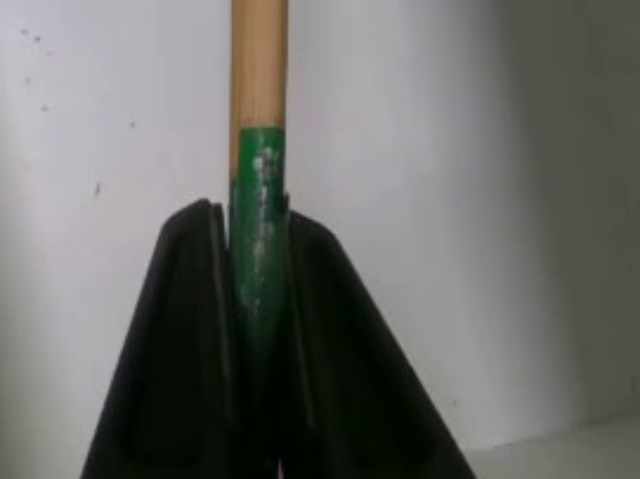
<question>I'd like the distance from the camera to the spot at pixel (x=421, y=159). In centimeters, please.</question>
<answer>28.4 centimeters</answer>
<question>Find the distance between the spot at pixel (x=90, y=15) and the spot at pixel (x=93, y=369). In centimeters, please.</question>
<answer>11.9 centimeters</answer>
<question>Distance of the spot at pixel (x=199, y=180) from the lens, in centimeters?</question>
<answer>25.7 centimeters</answer>
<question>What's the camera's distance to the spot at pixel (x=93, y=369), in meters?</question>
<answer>0.244 meters</answer>
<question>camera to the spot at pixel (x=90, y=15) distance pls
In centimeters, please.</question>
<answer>25.1 centimeters</answer>
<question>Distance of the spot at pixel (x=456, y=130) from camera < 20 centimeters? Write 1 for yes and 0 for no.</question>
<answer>0</answer>
